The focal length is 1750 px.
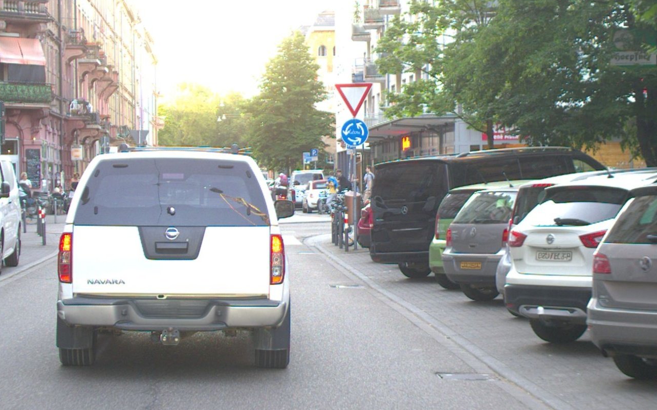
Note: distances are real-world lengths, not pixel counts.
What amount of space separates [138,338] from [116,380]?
1.65 ft

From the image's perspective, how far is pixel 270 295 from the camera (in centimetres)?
1309

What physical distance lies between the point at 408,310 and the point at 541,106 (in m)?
16.0

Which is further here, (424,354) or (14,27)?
(14,27)

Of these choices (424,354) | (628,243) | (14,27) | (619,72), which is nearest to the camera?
(628,243)

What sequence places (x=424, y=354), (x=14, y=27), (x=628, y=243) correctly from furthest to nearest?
(x=14, y=27)
(x=424, y=354)
(x=628, y=243)

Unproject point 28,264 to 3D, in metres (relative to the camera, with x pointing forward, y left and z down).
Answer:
(30.74, 5.26, 1.03)

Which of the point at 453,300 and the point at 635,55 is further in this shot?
the point at 635,55

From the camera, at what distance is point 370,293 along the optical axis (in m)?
24.7

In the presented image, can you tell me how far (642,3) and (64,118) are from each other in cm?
4263

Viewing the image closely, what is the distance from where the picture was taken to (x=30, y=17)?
70.3 metres

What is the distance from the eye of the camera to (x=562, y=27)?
35.6 m

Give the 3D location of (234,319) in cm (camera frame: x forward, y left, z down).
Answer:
(1301, 70, 84)

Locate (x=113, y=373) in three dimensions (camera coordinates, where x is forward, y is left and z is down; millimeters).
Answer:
(13855, 1699, 1329)

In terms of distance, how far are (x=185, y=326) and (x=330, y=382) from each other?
1.37 metres

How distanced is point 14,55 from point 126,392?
5855cm

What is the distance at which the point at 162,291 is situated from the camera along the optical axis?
13009 mm

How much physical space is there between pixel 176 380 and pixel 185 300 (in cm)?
83

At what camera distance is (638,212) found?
43.0 ft

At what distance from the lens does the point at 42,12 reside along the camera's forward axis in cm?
7080

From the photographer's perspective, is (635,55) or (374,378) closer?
(374,378)

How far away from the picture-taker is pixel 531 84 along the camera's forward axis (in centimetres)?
4046

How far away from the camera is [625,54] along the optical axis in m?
34.6
